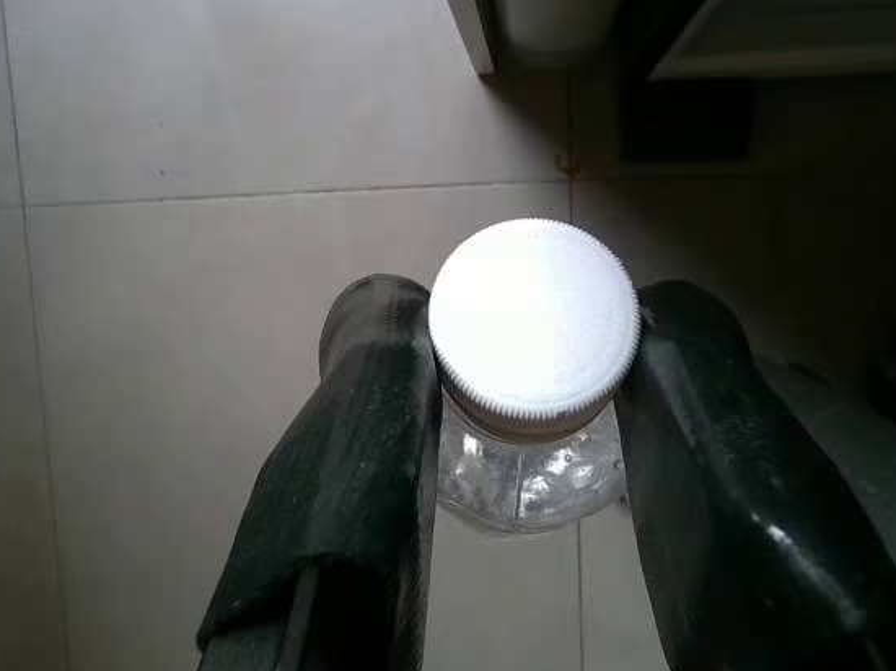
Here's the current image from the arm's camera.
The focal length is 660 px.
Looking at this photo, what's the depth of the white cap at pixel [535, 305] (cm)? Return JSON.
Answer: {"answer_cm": 8.3}
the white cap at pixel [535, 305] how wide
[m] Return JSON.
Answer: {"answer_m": 0.026}
